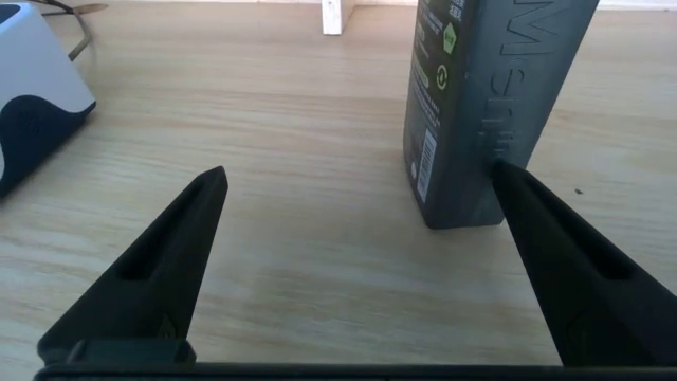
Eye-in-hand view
(1) From where this photo was taken, how far away is the bottle near (487,106)? I need it in m. Leave out the unit.
Solution: 0.110
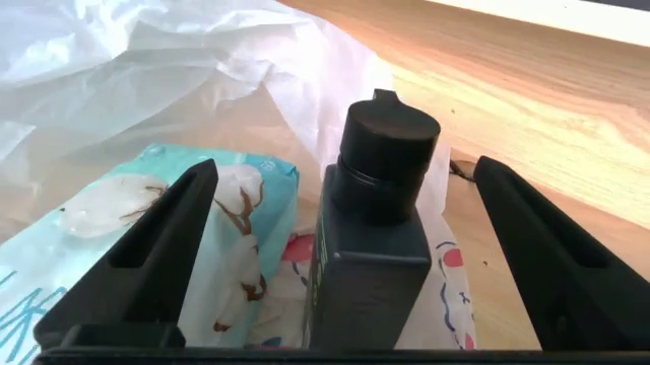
(2) From where this photo was taken, how far away is the spot at (519,202)? I need it in m. Leave out the unit.
Solution: 0.099
